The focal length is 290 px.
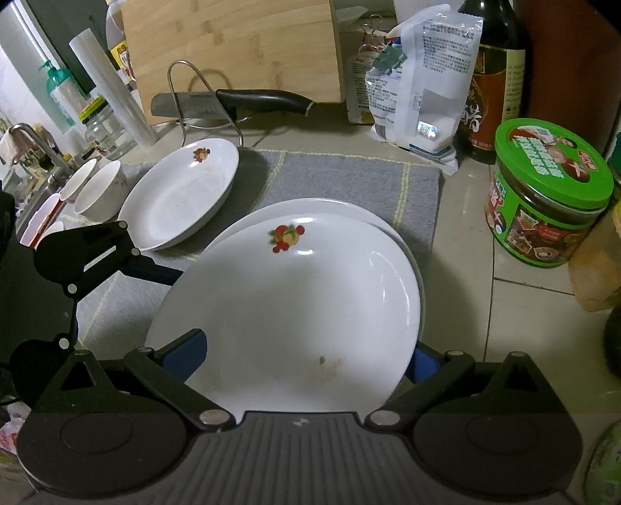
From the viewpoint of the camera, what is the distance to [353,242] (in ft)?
0.537

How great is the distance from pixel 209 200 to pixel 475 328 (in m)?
0.292

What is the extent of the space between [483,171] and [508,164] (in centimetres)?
10.4

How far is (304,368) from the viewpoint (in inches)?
6.13

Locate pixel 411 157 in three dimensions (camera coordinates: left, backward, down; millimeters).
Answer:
(-114, -267, -111)

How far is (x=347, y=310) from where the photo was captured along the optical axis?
158 millimetres

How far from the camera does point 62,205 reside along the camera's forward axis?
526 millimetres

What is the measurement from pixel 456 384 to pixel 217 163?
35.0cm

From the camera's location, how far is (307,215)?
182mm

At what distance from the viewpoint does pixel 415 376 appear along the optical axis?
0.101 m

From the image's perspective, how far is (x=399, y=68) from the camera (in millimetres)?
209

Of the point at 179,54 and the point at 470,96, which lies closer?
the point at 470,96

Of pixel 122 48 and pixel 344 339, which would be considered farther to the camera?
pixel 122 48

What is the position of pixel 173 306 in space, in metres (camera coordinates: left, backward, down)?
(0.086, -0.180, 0.027)

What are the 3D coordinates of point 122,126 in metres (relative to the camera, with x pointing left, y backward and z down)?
(0.390, -0.489, -0.304)

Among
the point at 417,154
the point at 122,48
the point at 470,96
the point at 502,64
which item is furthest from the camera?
the point at 122,48

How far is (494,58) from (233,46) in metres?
0.283

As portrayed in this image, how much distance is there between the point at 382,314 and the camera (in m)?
0.137

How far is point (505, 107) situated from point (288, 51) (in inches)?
8.87

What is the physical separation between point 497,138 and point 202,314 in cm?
24.2

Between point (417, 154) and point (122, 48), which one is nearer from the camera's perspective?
point (417, 154)

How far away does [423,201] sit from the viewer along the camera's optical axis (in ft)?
0.762

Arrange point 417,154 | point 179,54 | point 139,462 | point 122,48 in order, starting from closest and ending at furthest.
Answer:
point 139,462
point 417,154
point 179,54
point 122,48
